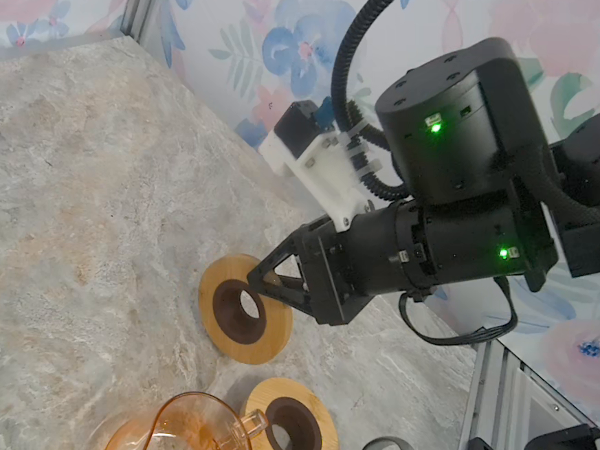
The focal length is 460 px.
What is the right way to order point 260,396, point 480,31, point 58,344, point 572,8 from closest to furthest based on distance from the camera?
point 58,344 < point 260,396 < point 572,8 < point 480,31

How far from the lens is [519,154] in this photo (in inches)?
10.92

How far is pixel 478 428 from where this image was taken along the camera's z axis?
607 millimetres

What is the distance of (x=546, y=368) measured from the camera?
29.76 inches

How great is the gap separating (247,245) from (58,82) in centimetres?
32.1

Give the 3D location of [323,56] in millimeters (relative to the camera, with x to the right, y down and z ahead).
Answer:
(25, -224, 713)

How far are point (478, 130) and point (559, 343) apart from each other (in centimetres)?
57.6

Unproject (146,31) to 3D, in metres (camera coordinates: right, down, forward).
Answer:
(-0.272, -0.312, 0.797)

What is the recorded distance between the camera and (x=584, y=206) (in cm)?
27.5

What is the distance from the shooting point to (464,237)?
304mm

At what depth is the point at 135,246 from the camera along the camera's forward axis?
478 millimetres

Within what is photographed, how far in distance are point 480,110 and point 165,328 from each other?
0.315m

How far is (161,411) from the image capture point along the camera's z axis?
0.370m

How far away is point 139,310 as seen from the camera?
16.91 inches

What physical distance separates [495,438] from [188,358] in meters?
0.412

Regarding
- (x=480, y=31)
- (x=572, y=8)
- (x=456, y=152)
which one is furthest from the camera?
(x=480, y=31)

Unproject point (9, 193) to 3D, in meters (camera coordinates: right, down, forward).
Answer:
(-0.296, -0.031, 0.426)

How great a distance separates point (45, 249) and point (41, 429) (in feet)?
0.547

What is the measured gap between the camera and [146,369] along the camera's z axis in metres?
0.395

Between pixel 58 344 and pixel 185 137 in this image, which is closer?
pixel 58 344

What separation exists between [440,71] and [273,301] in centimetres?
24.7

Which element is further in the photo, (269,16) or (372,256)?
(269,16)
